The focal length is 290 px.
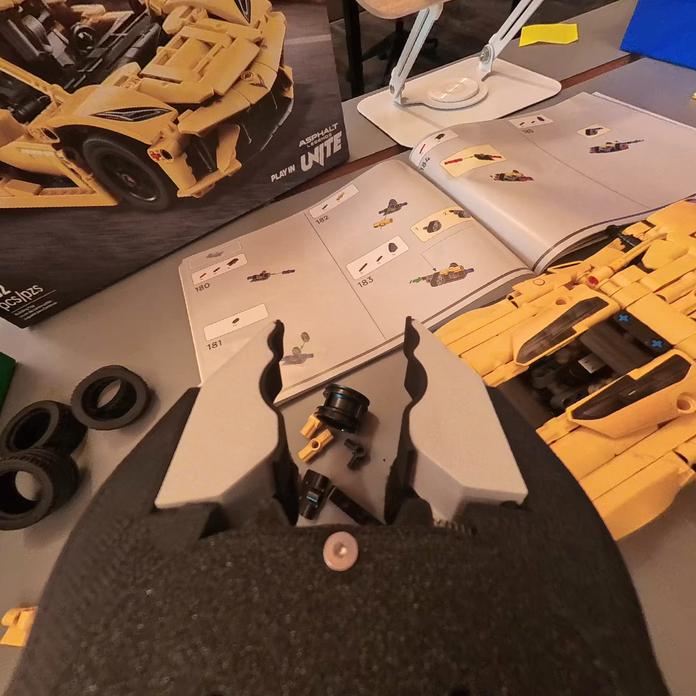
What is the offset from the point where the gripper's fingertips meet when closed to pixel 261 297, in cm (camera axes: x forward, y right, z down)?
(10.4, -7.6, -3.0)

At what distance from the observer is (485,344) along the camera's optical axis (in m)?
0.157

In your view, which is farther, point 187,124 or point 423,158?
point 423,158

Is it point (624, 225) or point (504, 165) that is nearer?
point (624, 225)

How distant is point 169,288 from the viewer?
0.933 feet

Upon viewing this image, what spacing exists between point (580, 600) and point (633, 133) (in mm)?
448

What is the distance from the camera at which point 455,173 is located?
0.899 feet

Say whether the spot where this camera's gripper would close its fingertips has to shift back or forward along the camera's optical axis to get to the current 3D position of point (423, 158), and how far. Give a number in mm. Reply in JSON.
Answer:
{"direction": "forward", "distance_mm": 143}

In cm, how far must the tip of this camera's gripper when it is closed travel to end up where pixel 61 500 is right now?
21.2

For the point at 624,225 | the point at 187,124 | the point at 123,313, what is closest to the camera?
the point at 624,225

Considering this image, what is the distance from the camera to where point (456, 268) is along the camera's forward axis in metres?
0.227

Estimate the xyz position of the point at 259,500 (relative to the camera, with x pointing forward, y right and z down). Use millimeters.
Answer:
(68, -21, 35)

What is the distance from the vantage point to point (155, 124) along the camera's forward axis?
23.6cm

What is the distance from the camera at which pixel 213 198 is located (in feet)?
0.965

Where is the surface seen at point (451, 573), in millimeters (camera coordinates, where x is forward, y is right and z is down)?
(47, 17, 36)

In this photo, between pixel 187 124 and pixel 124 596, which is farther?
pixel 187 124

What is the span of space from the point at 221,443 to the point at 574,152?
1.341 ft

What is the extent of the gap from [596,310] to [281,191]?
1.024ft

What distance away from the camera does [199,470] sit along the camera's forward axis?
67 mm

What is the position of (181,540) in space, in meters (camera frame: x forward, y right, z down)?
(0.054, -0.031, 0.036)

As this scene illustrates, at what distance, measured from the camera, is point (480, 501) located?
0.202 ft

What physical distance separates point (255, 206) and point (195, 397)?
0.980 ft

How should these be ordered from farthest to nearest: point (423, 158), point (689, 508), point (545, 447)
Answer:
point (423, 158) → point (689, 508) → point (545, 447)

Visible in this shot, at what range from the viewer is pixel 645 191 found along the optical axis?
10.09 inches

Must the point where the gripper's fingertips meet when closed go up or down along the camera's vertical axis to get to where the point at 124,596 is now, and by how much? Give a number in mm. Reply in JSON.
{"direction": "down", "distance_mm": 55}

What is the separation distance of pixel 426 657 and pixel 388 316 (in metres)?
0.199

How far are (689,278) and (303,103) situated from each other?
0.324 metres
